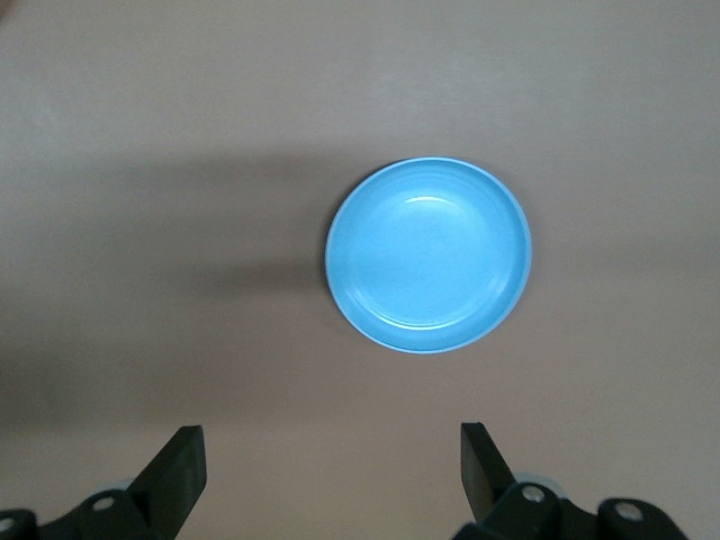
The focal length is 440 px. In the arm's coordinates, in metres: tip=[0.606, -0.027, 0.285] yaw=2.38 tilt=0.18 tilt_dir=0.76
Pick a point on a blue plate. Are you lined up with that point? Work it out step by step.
Blue plate: at (429, 250)
Going straight down, the gripper lands at: (350, 249)
Offset right in the picture: about 0.078 m
Offset up in the picture: about -0.003 m
Picture right, in the arm's axes = (cos(yaw), sin(yaw)) = (cos(2.38), sin(2.38)) = (-0.724, 0.690)
Picture up, in the arm's axes = (-sin(yaw), cos(yaw)) = (-0.690, -0.724)
Move = offset right * picture right + offset up * picture up = 0.078 * (-0.724, 0.690) + (-0.003) * (-0.690, -0.724) = (-0.054, 0.056) m
Goal = tip + move = (0.606, -0.027) + (-0.054, 0.056) = (0.552, 0.029) m
Distance to move = sqrt((-0.054)^2 + 0.056^2) = 0.078 m
Lined up (within 0.02 m)? 0.078 >= 0.02, so no
